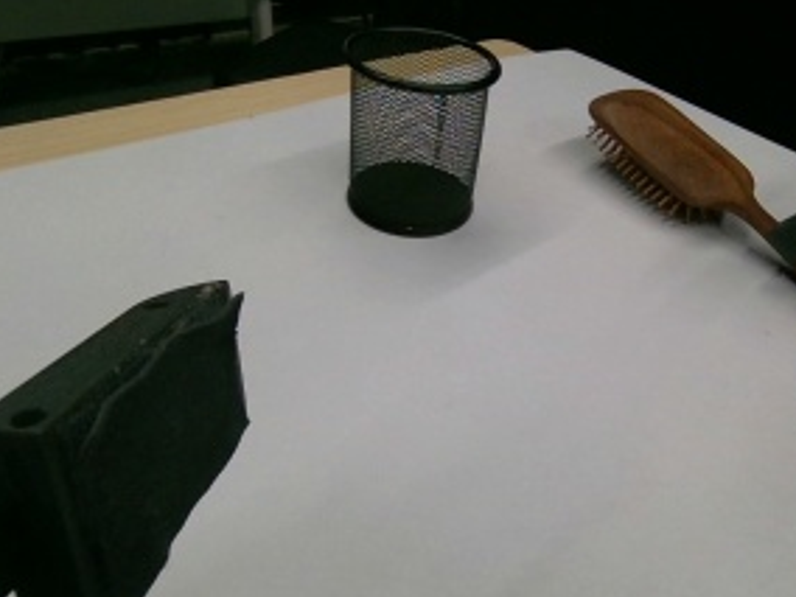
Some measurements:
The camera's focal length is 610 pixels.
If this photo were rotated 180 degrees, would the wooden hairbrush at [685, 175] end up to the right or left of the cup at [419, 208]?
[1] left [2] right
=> [1] left
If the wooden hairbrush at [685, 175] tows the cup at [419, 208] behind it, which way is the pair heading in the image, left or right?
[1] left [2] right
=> [2] right
